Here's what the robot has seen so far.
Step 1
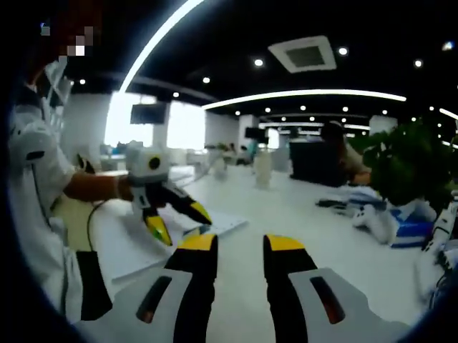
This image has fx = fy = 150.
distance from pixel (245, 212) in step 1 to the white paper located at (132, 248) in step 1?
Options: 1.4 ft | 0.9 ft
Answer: 0.9 ft
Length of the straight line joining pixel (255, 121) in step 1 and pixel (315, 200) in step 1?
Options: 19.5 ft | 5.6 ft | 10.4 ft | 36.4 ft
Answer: 19.5 ft
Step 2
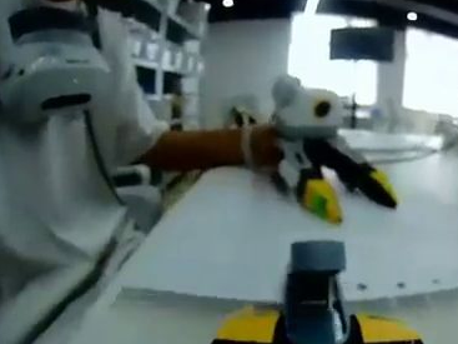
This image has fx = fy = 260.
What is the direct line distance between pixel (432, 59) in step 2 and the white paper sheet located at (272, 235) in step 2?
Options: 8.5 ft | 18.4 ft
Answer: 18.4 ft
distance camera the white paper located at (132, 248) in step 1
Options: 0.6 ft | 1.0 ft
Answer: 0.6 ft
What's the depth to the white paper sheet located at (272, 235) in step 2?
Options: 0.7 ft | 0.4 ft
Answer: 0.7 ft
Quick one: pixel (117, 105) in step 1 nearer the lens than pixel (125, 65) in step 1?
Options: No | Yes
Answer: No
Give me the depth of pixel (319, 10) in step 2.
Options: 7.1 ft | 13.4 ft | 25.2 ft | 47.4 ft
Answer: 13.4 ft
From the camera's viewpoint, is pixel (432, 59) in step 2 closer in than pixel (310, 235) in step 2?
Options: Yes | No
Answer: No
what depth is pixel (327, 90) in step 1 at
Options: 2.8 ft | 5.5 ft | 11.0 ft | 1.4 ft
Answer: 11.0 ft
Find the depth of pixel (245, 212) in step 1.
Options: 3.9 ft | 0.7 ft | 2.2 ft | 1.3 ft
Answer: 1.3 ft
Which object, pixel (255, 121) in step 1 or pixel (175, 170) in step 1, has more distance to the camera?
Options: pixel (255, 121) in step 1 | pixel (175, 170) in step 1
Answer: pixel (255, 121) in step 1
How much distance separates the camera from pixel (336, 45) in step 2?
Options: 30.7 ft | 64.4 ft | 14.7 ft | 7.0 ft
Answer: 7.0 ft
